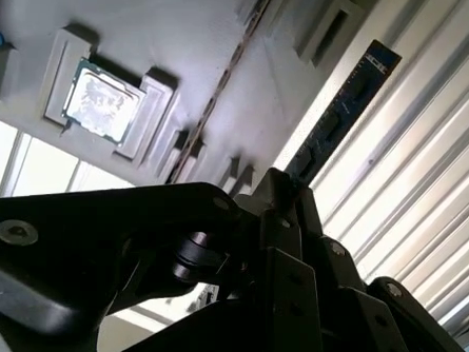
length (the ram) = 0.05 m
